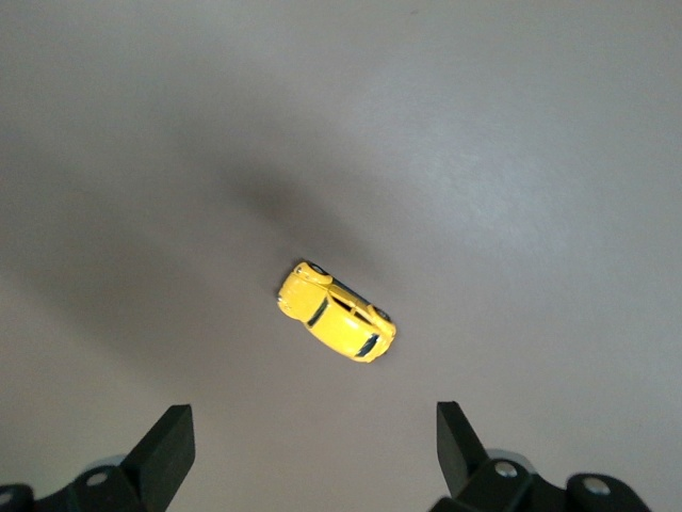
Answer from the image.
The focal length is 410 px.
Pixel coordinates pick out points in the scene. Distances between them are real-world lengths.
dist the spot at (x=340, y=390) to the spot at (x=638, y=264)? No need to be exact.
27 centimetres
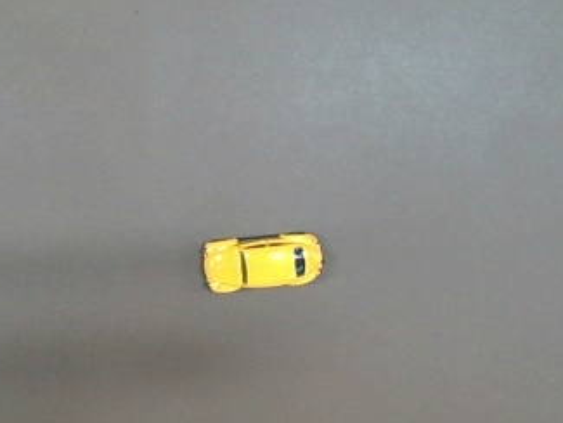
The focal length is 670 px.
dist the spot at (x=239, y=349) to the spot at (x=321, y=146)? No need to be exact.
20 centimetres
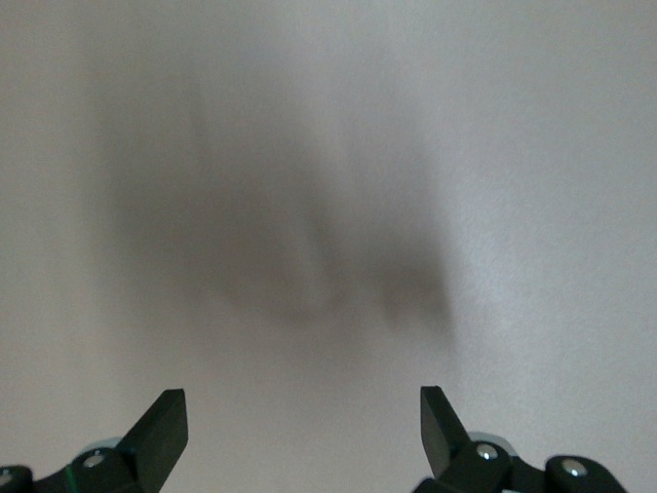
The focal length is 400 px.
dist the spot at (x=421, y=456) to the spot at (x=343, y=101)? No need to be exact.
21 centimetres
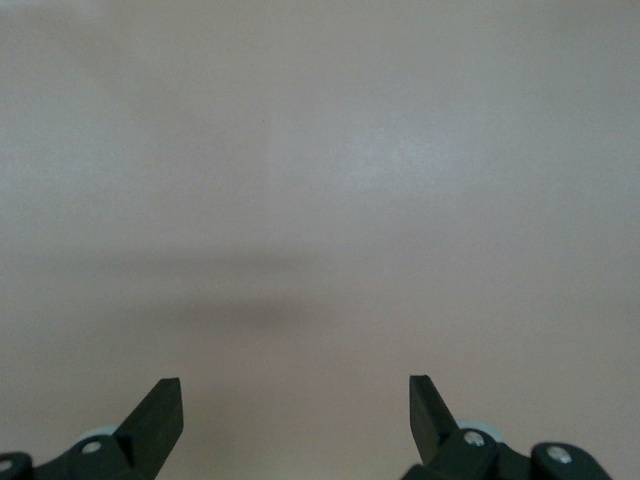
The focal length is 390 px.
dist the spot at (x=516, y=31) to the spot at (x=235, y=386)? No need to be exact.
72 centimetres
